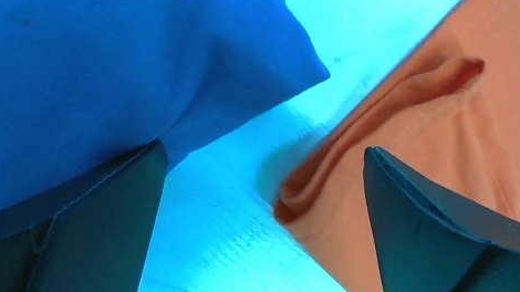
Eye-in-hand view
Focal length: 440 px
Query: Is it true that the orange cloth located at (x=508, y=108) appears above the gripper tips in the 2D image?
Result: yes
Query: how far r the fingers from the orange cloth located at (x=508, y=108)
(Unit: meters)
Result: ~0.144 m
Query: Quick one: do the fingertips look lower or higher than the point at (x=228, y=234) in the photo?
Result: higher
